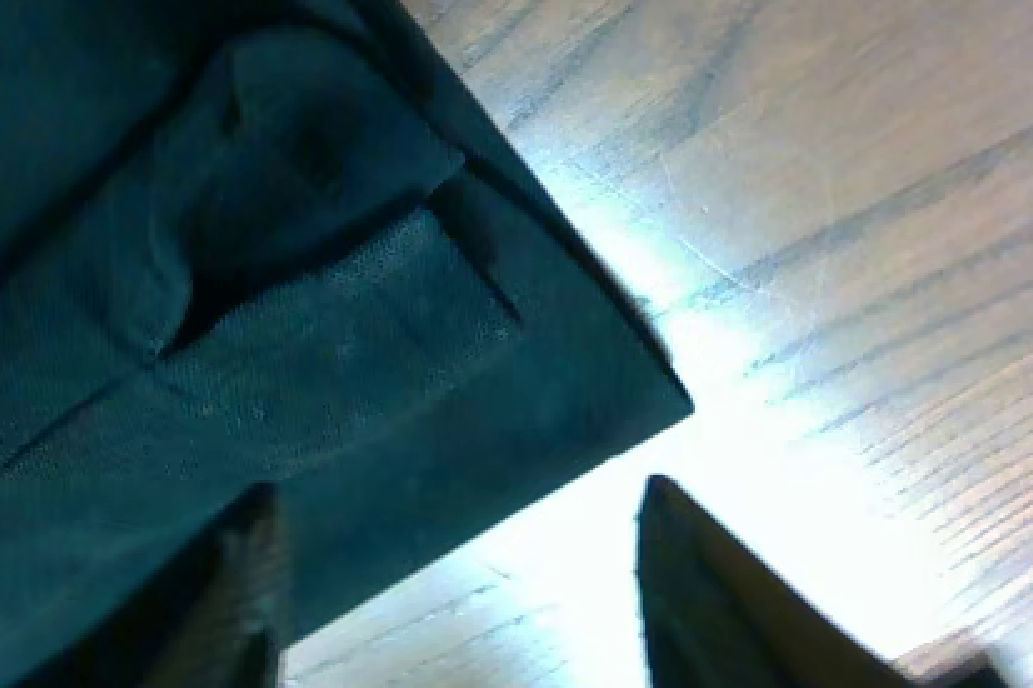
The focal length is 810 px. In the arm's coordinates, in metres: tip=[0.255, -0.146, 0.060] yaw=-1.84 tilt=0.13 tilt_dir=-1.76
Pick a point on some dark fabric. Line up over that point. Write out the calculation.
Dark fabric: at (121, 253)
Spot straight below the gripper: (409, 276)
Gap right in the picture: about -0.054 m
Gap up in the picture: about 0.007 m
Picture right, in the arm's axes = (cos(yaw), sin(yaw)) = (cos(-1.84), sin(-1.84)) = (-0.266, -0.964)
Picture up, in the arm's axes = (-sin(yaw), cos(yaw)) = (0.964, -0.266)
Move = gap right * picture right + gap up * picture up = -0.054 * (-0.266, -0.964) + 0.007 * (0.964, -0.266) = (0.021, 0.050) m
Target = tip + move = (0.255, -0.146) + (0.021, 0.050) = (0.276, -0.096) m
Distance to move = sqrt(0.021^2 + 0.050^2) = 0.054 m
Lined up before moving (within 0.02 m)? 0.054 >= 0.02, so no
